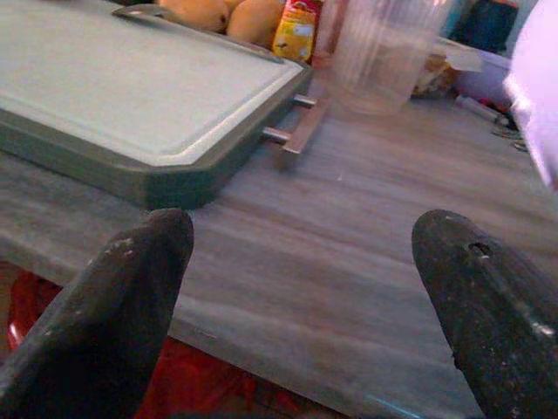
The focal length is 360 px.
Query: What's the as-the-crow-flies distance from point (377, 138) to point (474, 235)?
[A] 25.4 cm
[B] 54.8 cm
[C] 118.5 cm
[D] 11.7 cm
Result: [A] 25.4 cm
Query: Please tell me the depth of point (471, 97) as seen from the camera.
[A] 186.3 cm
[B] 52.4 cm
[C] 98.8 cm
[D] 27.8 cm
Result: [B] 52.4 cm
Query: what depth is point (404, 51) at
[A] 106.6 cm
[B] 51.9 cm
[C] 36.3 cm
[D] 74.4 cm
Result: [C] 36.3 cm
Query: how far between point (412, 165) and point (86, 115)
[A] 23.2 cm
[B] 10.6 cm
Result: [A] 23.2 cm
